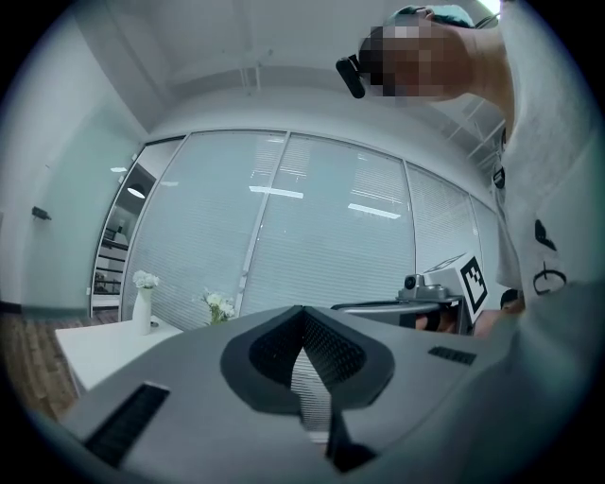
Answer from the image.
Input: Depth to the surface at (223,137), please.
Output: 107 cm.
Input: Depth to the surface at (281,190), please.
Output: 93 cm.
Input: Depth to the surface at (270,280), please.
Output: 77 cm.
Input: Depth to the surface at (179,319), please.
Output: 65 cm.
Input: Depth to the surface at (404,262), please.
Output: 84 cm.
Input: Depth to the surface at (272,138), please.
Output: 107 cm.
